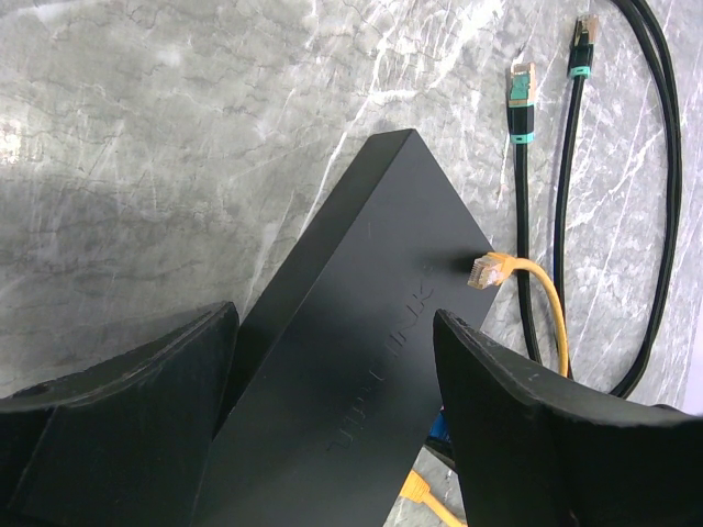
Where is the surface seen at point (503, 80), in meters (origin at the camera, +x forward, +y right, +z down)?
(0.245, 0.088, -0.106)

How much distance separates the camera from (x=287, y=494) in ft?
0.486

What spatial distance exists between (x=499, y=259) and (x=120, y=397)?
0.157m

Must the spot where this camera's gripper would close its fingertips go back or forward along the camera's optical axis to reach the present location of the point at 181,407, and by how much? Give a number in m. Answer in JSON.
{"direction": "back", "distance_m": 0.046}

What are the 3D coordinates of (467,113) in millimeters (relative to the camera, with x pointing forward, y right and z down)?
(226, 62, -81)

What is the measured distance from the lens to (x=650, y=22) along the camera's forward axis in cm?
36.4

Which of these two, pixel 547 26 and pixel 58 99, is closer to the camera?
pixel 58 99

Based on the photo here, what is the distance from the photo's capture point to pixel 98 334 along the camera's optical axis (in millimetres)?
127

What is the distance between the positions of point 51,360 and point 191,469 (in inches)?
2.03

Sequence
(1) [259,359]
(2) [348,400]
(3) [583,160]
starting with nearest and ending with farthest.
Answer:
(1) [259,359], (2) [348,400], (3) [583,160]

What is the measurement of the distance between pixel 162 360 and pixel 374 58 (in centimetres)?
14.9

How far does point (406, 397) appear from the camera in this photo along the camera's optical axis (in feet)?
0.597

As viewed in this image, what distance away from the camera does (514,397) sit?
0.075 metres

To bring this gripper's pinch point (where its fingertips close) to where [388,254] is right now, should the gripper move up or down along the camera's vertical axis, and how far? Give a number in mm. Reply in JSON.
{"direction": "up", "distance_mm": 22}

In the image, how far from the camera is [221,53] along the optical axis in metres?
0.141

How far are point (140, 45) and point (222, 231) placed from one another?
60mm

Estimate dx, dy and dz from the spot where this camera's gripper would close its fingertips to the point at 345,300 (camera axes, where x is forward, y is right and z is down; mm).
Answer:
(5, 4, -6)

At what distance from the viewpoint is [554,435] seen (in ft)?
0.198

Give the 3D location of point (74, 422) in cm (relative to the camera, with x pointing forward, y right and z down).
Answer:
(6.4, -4.1, 2.3)

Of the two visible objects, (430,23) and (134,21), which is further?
(430,23)

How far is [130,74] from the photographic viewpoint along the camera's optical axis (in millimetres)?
124

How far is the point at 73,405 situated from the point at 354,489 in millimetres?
131

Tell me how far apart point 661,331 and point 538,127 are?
39.3cm

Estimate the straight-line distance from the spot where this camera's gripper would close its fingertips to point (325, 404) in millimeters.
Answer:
32

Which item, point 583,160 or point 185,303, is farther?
point 583,160

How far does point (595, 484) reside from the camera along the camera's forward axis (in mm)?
55

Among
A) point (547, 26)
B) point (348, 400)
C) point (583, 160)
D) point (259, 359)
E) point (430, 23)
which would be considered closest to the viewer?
point (259, 359)
